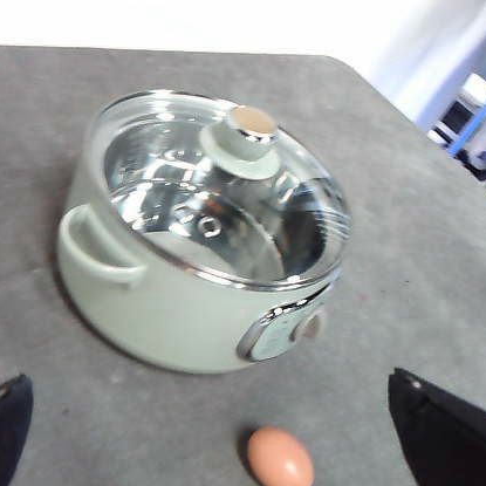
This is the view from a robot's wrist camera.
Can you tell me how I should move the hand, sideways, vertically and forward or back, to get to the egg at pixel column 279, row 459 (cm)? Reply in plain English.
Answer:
The displacement from the fingertips to the egg at pixel column 279, row 459 in the end-effector frame is 5.3 centimeters to the right, 20.2 centimeters down and 22.3 centimeters forward.
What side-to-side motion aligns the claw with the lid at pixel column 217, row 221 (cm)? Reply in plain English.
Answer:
I need to move sideways to line up with the lid at pixel column 217, row 221, and the move is 0.6 centimeters to the right.
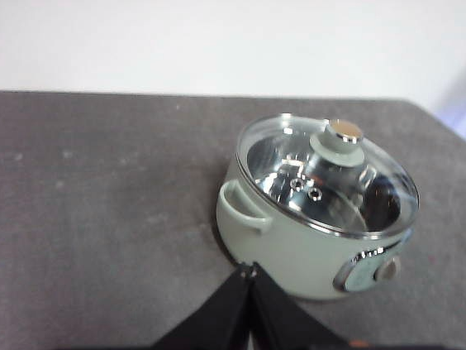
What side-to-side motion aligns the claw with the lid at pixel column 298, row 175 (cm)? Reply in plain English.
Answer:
I need to move sideways to line up with the lid at pixel column 298, row 175, and the move is 7.4 centimeters to the right.
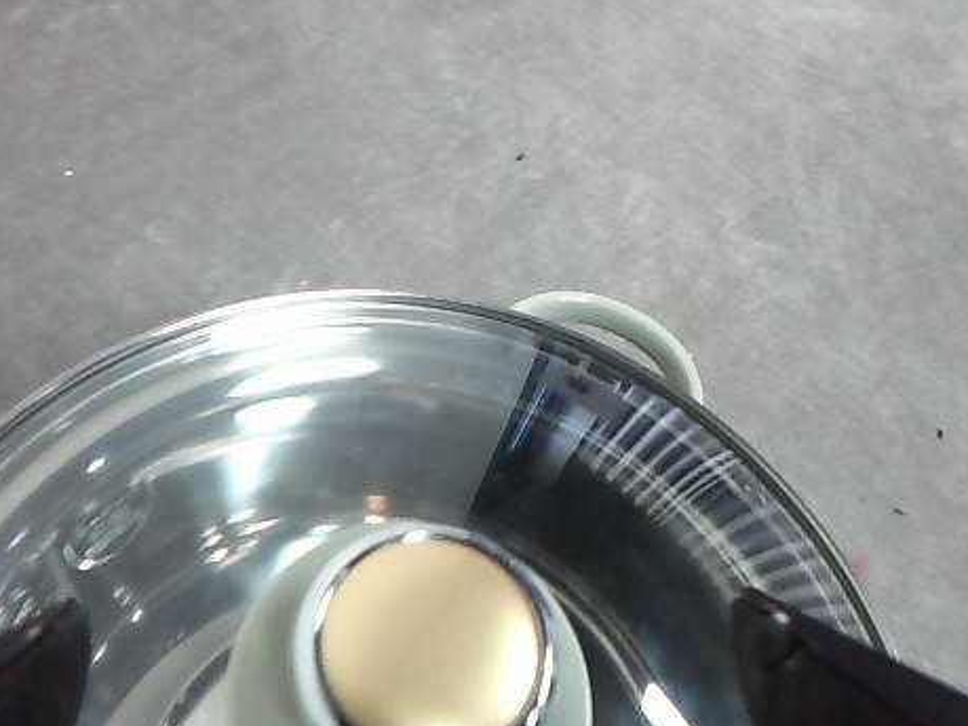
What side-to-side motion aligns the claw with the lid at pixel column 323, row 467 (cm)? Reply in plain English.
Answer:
I need to move sideways to line up with the lid at pixel column 323, row 467, and the move is 2.6 centimeters to the left.
